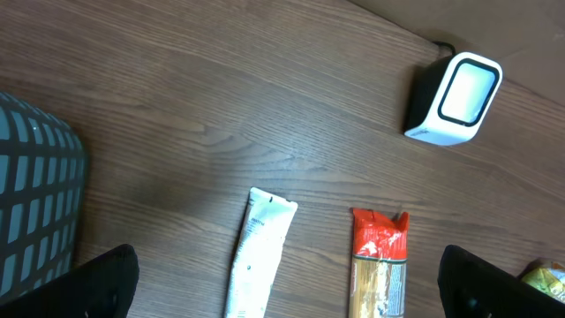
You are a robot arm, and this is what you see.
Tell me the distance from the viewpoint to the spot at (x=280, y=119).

About 41.1 centimeters.

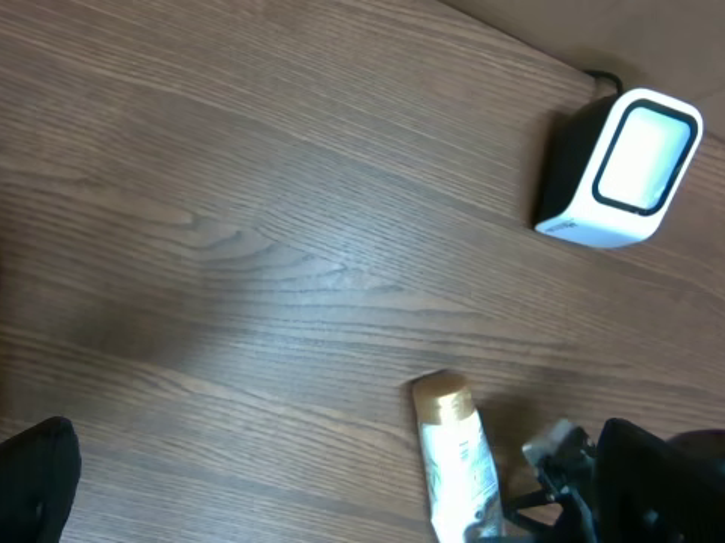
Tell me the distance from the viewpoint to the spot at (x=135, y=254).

About 36.6 centimeters.

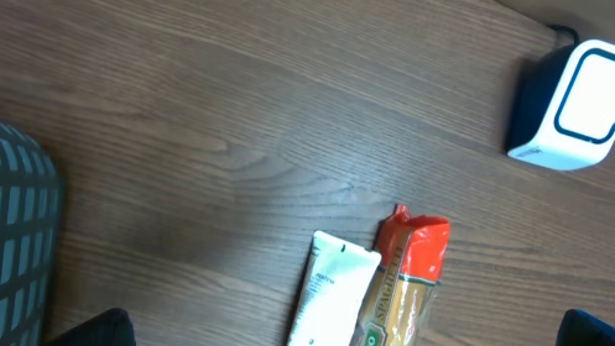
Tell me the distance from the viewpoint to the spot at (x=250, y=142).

About 40.0 centimeters.

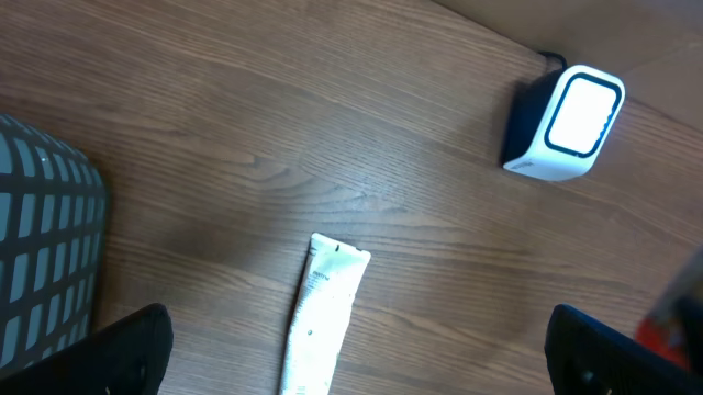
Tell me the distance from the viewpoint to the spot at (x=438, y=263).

About 43.8 centimeters.

